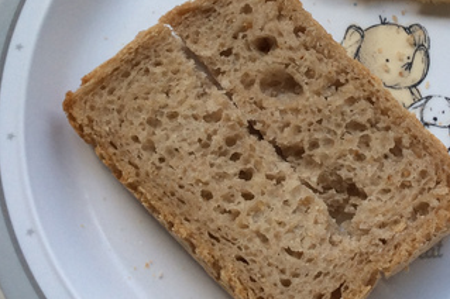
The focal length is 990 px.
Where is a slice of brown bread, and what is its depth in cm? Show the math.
Position in the image: (270, 155)
Edges: (134, 40), (405, 265)
Size in the image = sqrt((405 - 134)^2 + (265 - 40)^2) = 352 px
Physical size: about 10.1 cm
Depth = focal length * physical size / size in the image = 990 * 10.1 / 352 = 28.4 cm
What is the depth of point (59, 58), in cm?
29.9
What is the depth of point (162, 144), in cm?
28.4
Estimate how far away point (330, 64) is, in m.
0.290
